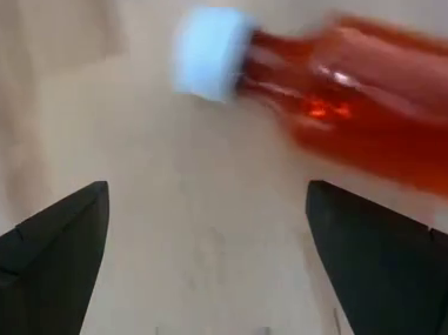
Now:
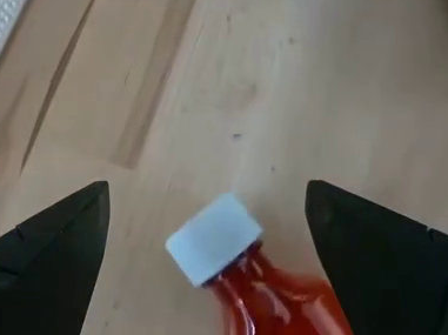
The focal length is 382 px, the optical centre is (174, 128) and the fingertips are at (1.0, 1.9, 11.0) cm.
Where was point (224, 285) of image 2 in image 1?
[250, 85]
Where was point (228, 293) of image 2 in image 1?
[260, 91]
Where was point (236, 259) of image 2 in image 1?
[248, 58]
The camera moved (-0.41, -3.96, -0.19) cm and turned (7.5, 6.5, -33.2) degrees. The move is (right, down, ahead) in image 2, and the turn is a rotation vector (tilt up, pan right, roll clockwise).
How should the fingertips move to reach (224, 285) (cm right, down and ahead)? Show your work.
In image 1: (250, 85)
Lens distortion: small
Without the rotation = (250, 85) rotated by (-7.5, -6.5, 33.2) degrees = (205, 168)
Disparity in y = 168 − 285 = -117 px
Pixels from centre = 168 − 128 = 40 px
Depth = (focal length × move down − pixels from centre × move ahead) ÷ disparity = (382 × (-3.96) − 40 × (-0.19)) ÷ (-117) = (-1512.72 − (-7.6)) ÷ (-117) = -1505.12 ÷ (-117) = 12.9 cm
Right of the camera = (x − centre x) × depth ÷ focal length = (224 − 174) × 12.9 ÷ 382 = 1.7 cm
Down from the camera = (y − centre y) × depth ÷ focal length = (285 − 128) × 12.9 ÷ 382 = 5.3 cm
From the fingertips = (right, down, depth) − fingertips = (1.7, 5.3, 12.9) − (1.0, 1.9, 11.0) = (0.7, 3.4, 1.9) cm
If I closed now, would that point be between the fingertips? no
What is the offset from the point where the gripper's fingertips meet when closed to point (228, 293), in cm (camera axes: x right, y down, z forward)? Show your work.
In image 1: (260, 91)
Lens distortion: small
Without the rotation = (260, 91) rotated by (-7.5, -6.5, 33.2) degrees = (210, 179)
Disparity in y = 179 − 293 = -114 px
Pixels from centre = 179 − 128 = 51 px
Depth = (focal length × move down − pixels from centre × move ahead) ÷ disparity = (382 × (-3.96) − 51 × (-0.19)) ÷ (-114) = (-1512.72 − (-9.69)) ÷ (-114) = -1503.03 ÷ (-114) = 13.2 cm
Right of the camera = (x − centre x) × depth ÷ focal length = (228 − 174) × 13.2 ÷ 382 = 1.9 cm
Down from the camera = (y − centre y) × depth ÷ focal length = (293 − 128) × 13.2 ÷ 382 = 5.7 cm
From the fingertips = (right, down, depth) − fingertips = (1.9, 5.7, 13.2) − (1.0, 1.9, 11.0) = (0.9, 3.8, 2.2) cm
If I closed now, would that point be between the fingertips? no
